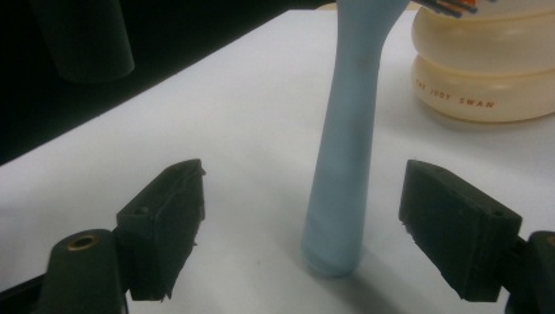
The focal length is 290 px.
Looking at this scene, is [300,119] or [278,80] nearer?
[300,119]

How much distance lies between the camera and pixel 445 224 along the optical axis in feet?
0.250

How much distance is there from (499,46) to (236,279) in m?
0.188

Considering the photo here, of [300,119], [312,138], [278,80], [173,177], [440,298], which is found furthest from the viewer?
[278,80]

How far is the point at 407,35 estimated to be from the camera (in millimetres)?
310

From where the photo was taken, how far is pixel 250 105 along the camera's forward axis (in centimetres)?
28.8

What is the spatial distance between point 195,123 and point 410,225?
24.2 cm

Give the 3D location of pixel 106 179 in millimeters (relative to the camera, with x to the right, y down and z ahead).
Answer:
(-156, 21, 258)

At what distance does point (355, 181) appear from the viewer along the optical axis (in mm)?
132

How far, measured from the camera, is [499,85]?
164 mm

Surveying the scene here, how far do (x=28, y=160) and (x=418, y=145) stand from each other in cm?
41.7

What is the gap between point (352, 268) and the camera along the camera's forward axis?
0.139 meters

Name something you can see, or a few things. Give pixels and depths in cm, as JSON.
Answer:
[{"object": "handle", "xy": [343, 162], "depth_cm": 13.0}]

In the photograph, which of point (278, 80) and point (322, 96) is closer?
point (322, 96)

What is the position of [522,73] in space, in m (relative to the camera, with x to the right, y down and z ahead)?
(0.136, -0.046, 0.156)

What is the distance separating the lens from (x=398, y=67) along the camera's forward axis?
0.268m

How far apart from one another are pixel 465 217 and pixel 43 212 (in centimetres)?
30.9

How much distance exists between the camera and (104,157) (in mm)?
289
